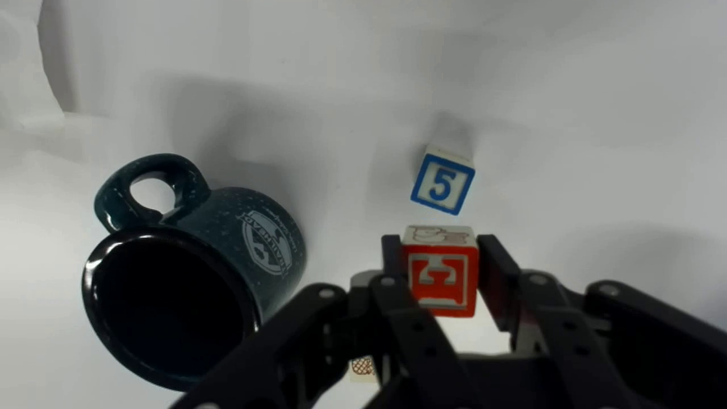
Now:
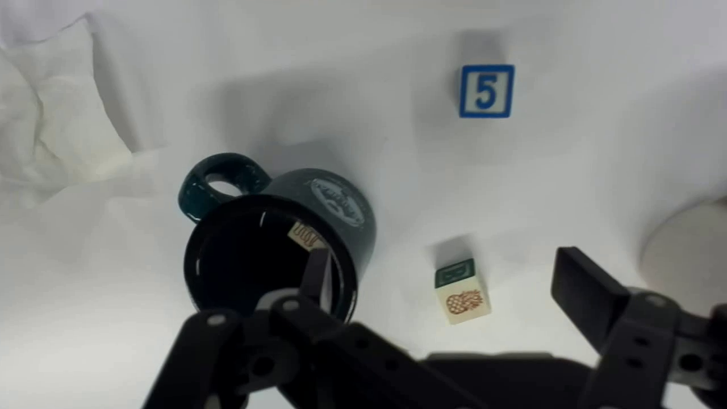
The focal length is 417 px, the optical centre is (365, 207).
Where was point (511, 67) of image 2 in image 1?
[472, 170]
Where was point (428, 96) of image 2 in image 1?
[389, 161]
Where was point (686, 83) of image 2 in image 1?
[626, 230]
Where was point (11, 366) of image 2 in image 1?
out of view
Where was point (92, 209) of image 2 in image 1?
[8, 154]
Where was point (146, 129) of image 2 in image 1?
[89, 93]
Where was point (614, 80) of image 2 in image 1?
[565, 205]
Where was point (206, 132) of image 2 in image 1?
[153, 118]
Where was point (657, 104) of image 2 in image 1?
[595, 240]
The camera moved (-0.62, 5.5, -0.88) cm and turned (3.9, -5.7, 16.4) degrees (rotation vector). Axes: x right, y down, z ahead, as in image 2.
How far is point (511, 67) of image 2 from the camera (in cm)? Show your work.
In image 1: (472, 170)
Lens distortion: small
With the camera's turn undone = (472, 170) rotated by (-3.9, 5.7, -16.4) degrees = (505, 162)
Shift in y = 162 - 67 = 95 px
Pixels from centre = 162 - 207 = -45 px
Depth = (focal length * move down - pixels from centre * move ahead) / shift = (417 * 5.5 - (-45) * (-0.88)) / 95 = (2293.5 - 39.6) / 95 = 2253.9 / 95 = 23.7 cm
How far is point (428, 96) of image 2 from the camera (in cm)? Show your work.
In image 1: (389, 161)
Lens distortion: small
With the camera's turn undone = (389, 161) rotated by (-3.9, 5.7, -16.4) degrees = (420, 178)
Shift in y = 178 - 96 = 82 px
Pixels from centre = 178 - 207 = -29 px
Depth = (focal length * move down - pixels from centre * move ahead) / shift = (417 * 5.5 - (-29) * (-0.88)) / 82 = (2293.5 - 25.52) / 82 = 2267.98 / 82 = 27.7 cm
